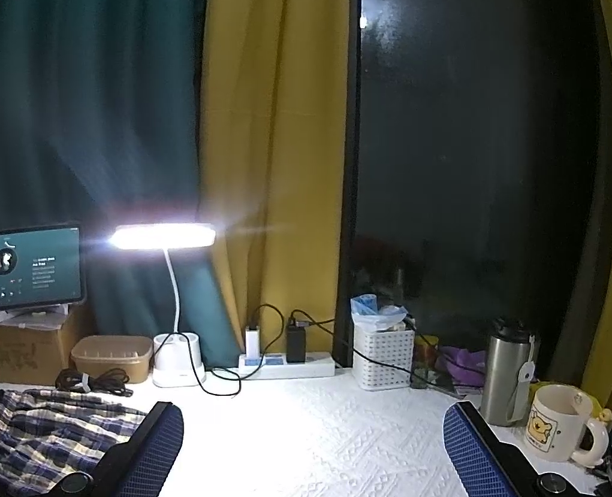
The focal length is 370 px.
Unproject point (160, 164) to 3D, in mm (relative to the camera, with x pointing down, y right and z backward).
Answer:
(-155, -254, -607)

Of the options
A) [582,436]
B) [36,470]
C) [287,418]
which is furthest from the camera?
[287,418]

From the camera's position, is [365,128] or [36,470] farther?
[365,128]

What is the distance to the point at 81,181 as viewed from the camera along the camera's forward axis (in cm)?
63.9

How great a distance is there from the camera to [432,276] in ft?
2.478

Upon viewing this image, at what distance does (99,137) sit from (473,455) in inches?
29.67

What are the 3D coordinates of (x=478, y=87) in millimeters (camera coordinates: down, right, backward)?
(-387, 386, -724)

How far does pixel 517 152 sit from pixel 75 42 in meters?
0.997

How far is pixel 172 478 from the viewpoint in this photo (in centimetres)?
36.7

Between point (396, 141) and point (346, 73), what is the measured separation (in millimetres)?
188

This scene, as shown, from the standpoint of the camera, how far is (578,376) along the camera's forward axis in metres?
0.656

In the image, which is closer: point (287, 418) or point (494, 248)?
point (287, 418)

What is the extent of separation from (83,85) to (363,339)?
2.467ft

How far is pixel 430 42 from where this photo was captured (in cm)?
71.3

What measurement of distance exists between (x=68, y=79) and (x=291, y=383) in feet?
2.597

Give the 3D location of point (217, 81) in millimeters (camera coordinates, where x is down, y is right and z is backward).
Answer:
(-286, -147, -563)

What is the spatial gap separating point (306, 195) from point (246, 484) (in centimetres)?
49.0

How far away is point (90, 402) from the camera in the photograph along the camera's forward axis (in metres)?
0.438

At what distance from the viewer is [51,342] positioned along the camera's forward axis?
0.549 metres

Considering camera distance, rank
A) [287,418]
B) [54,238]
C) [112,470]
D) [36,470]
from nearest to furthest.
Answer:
1. [112,470]
2. [36,470]
3. [287,418]
4. [54,238]

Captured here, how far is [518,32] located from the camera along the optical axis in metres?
0.703

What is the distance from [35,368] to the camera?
1.776 ft

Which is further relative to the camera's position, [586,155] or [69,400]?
[586,155]
